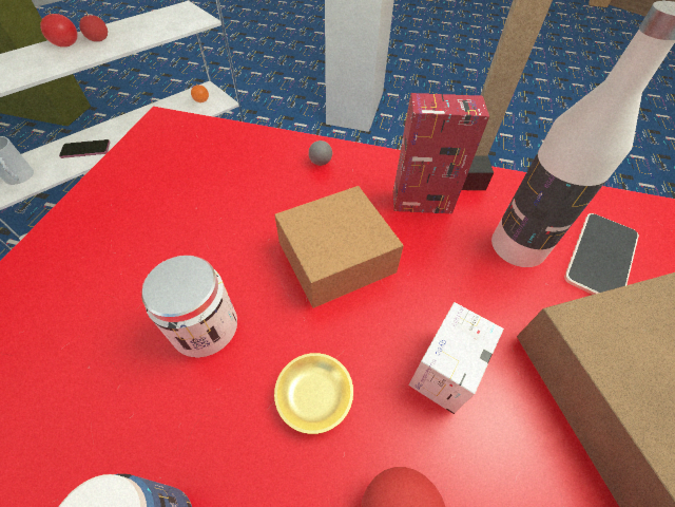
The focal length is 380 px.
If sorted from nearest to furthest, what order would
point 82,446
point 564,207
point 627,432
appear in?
point 627,432
point 82,446
point 564,207

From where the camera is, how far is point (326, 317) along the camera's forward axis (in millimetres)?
463

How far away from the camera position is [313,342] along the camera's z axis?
443mm

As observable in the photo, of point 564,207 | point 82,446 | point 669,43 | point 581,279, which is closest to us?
point 669,43

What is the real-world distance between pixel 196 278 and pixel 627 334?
0.43m

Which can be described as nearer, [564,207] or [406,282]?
[564,207]

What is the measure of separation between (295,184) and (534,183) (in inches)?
13.41

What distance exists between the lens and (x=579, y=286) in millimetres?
490

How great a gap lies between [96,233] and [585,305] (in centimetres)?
62.7

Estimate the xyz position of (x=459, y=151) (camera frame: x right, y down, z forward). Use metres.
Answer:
(0.154, -0.129, 0.476)

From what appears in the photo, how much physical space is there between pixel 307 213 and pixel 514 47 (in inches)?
47.02

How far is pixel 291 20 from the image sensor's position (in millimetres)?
2506

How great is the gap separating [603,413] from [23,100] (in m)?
2.33

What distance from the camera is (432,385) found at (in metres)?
0.38

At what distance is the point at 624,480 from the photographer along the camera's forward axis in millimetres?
337

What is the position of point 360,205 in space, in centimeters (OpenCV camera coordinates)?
(3.0, -6.3, 49.3)

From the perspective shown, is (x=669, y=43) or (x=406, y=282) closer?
(x=669, y=43)

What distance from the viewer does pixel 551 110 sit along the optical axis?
1.93 meters

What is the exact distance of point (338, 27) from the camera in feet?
4.79

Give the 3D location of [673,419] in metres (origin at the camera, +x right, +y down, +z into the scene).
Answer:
(0.295, 0.146, 0.330)

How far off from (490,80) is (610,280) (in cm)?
111.8

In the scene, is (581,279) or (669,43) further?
(581,279)

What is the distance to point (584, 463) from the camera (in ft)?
1.22
